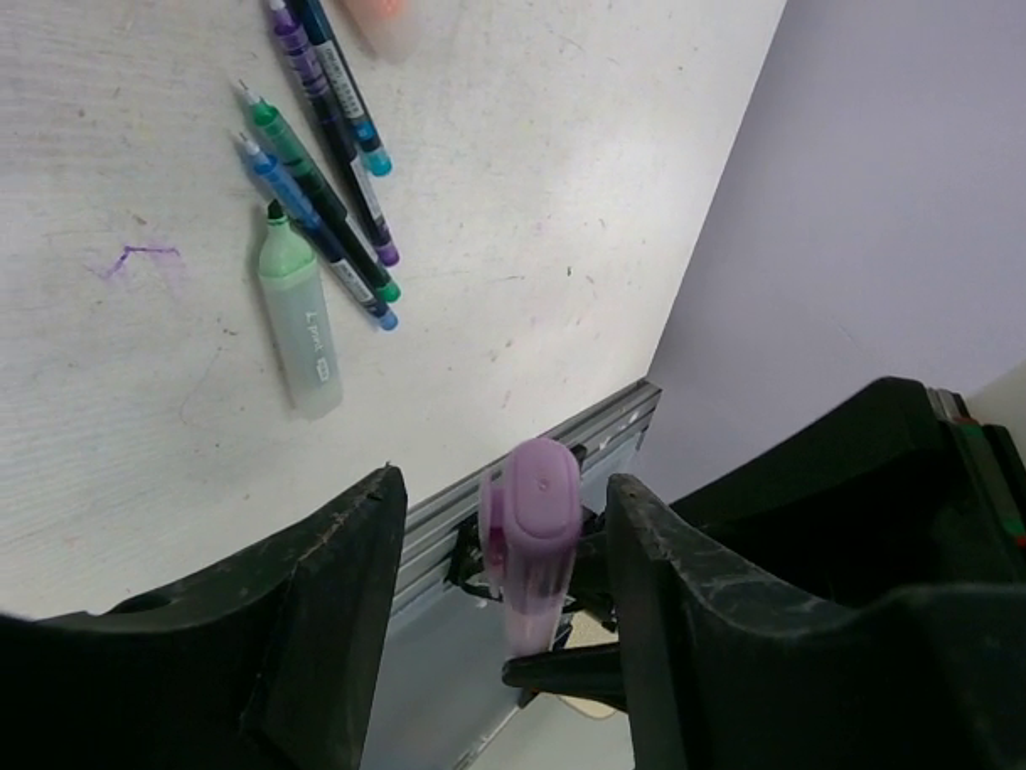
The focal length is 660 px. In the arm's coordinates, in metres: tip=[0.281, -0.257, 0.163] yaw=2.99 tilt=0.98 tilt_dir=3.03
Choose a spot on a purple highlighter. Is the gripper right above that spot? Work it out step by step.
Purple highlighter: at (529, 509)
Going straight down, the gripper lands at: (116, 263)
Gap right in the picture ≈ -0.016 m (as if seen from straight overhead; perspective puts the point's pixel right of the landing spot)
Gap up in the picture ≈ 0.026 m (as if seen from straight overhead; perspective puts the point's pixel below the landing spot)
Picture right, in the arm's axes = (cos(yaw), sin(yaw)) = (cos(2.99), sin(2.99)) = (-0.989, 0.151)
Picture up, in the arm's axes = (-sin(yaw), cos(yaw)) = (-0.151, -0.989)
Move = gap right · picture right + gap up · picture up = -0.016 · (-0.989, 0.151) + 0.026 · (-0.151, -0.989) = (0.012, -0.028) m
Target = tip + move = (0.281, -0.257) + (0.012, -0.028) = (0.293, -0.285) m
Length of the move = √(0.012² + (-0.028)²) = 0.030 m
Lined up (within 0.02 m)? 0.030 ≥ 0.02, so no
